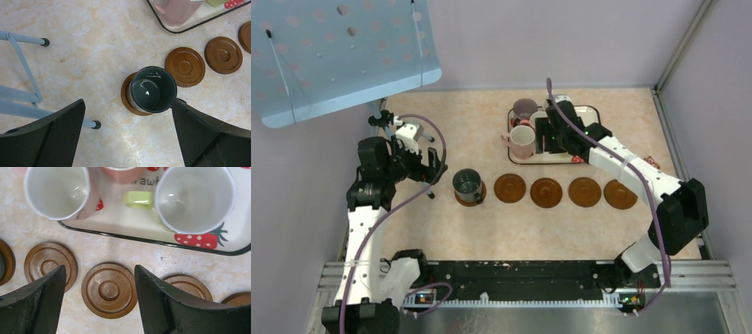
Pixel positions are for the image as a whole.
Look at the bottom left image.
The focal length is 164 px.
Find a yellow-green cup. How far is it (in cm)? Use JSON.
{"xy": [193, 194], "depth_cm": 23.1}
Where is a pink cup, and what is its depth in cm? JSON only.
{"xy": [58, 187], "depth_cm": 23.6}
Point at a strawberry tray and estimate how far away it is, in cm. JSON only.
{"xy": [114, 226], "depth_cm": 30.3}
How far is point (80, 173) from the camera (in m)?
0.22
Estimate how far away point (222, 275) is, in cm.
28.7
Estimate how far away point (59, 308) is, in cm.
12.3
